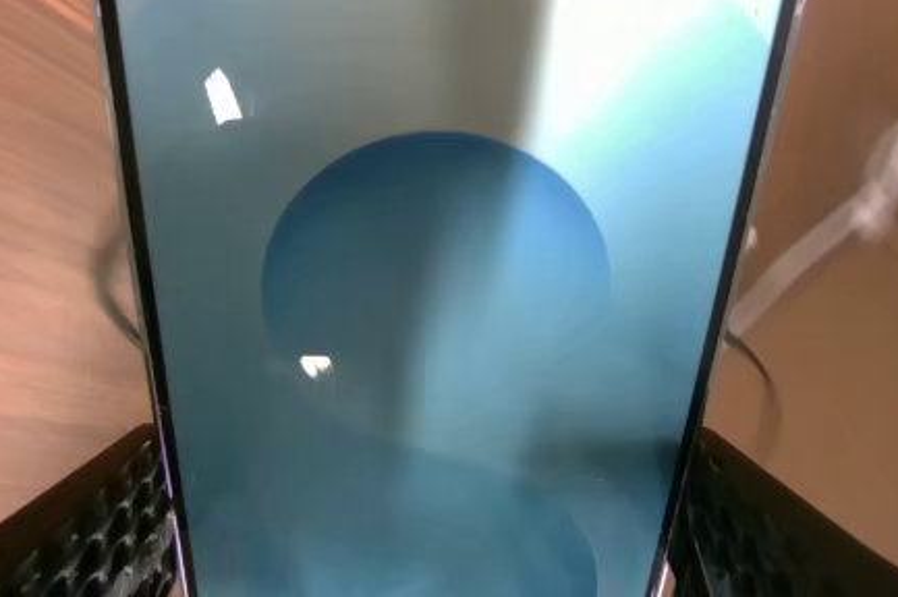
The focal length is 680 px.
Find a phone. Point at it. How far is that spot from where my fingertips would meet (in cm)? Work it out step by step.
Where the fingertips would meet: at (419, 463), depth: about 9.5 cm
Phone: at (446, 50), depth: about 6.8 cm
Ahead = object depth - fingertip depth = 6.8 - 9.5 = -2.7 cm
Right of the fingertips: about 0.3 cm
Down from the fingertips: about -5.1 cm
Straight-line distance = sqrt(ahead^2 + right^2 + down^2) = sqrt((-2.7)^2 + 0.3^2 + (-5.1)^2) = 5.8 cm
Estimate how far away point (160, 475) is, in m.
0.09
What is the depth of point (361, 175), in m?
0.07
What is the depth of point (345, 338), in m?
0.08
